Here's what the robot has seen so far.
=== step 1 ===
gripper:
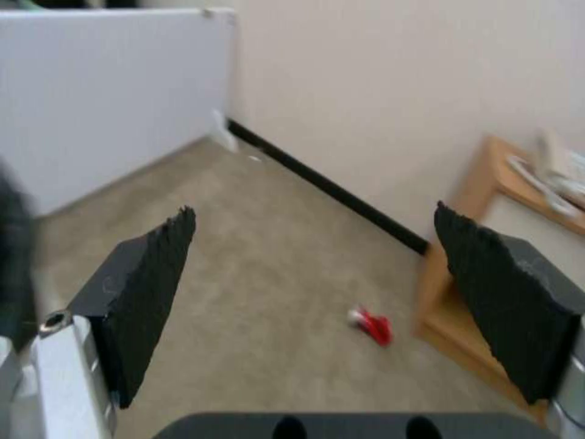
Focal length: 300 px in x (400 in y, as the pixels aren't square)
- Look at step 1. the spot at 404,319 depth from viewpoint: 985 mm
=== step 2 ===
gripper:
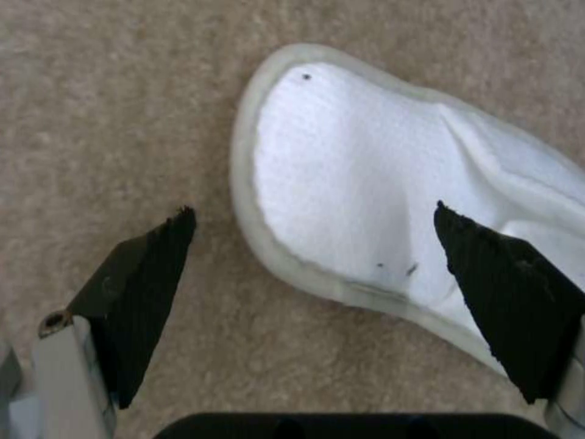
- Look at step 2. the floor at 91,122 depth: 113 mm
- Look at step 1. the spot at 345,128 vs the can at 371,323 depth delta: 307 mm
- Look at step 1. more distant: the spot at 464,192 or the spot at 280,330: the spot at 464,192
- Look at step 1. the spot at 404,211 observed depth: 1204 mm
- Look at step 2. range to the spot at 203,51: 131 mm
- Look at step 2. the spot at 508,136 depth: 165 mm
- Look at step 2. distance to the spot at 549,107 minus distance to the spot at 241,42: 76 mm
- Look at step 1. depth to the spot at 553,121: 892 mm
